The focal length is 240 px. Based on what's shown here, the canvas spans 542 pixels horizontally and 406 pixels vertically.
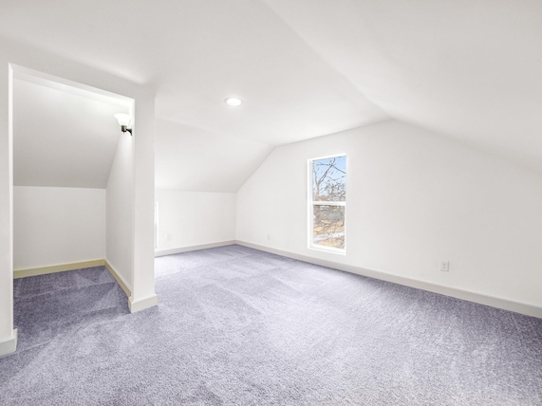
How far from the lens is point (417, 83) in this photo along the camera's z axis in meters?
1.54

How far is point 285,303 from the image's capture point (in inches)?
99.4

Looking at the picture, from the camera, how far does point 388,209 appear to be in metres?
3.20

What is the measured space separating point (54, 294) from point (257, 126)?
10.2 ft

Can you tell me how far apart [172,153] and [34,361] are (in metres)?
2.82

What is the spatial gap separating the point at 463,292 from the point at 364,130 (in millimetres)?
2215

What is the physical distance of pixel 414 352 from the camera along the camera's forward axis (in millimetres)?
1744

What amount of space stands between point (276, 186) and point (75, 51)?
11.0ft

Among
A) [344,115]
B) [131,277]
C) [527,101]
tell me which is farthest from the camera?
[344,115]

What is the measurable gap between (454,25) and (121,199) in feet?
10.3

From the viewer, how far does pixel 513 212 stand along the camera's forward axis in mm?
2384

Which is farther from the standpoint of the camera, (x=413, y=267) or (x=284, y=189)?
(x=284, y=189)

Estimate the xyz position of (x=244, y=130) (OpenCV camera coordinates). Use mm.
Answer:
(-404, -1084, 3623)

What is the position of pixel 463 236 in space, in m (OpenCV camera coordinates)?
(2.03, 0.35, 2.65)

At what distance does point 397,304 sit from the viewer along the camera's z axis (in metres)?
2.50

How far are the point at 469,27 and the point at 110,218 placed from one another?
4.03m

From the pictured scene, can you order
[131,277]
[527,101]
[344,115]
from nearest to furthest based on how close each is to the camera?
[527,101], [131,277], [344,115]

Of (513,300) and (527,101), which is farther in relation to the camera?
(513,300)

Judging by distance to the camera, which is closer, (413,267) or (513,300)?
(513,300)

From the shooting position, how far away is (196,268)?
143 inches

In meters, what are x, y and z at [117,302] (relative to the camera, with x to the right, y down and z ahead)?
(-1.58, 1.01, 2.45)

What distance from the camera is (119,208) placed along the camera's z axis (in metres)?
2.96

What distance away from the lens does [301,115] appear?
2977 mm
